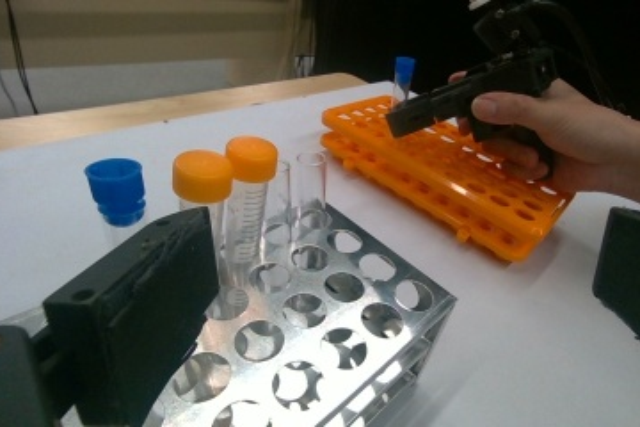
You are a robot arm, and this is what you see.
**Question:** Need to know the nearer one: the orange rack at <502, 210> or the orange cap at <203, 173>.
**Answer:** orange cap

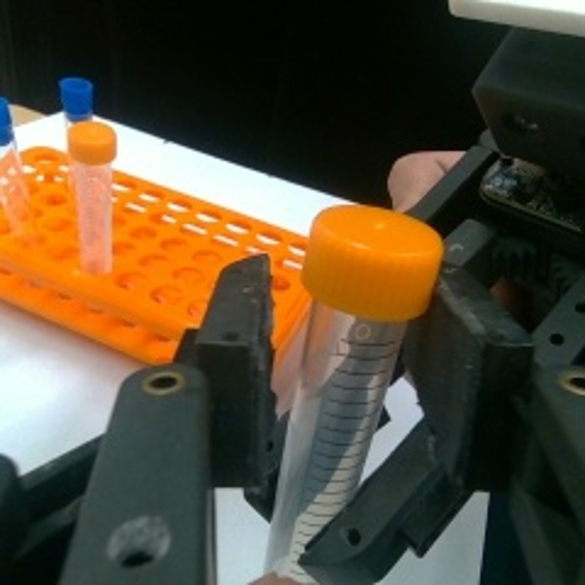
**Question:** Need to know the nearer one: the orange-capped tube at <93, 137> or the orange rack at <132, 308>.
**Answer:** orange-capped tube

